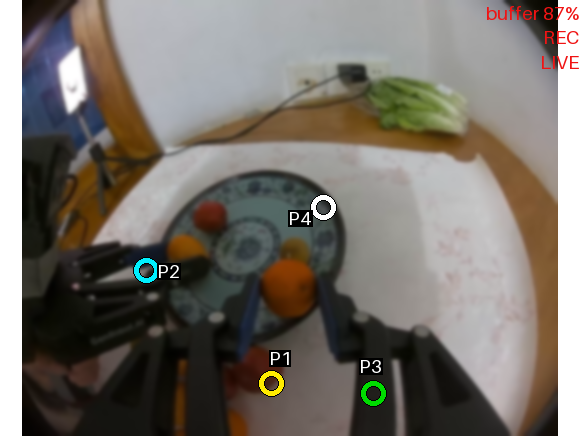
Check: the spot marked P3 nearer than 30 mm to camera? no
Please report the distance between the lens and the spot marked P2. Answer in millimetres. 185 mm
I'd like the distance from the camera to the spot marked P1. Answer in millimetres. 94 mm
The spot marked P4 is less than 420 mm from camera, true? yes
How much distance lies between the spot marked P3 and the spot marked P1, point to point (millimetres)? 78 mm
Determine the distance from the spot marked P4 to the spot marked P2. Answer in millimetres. 199 mm
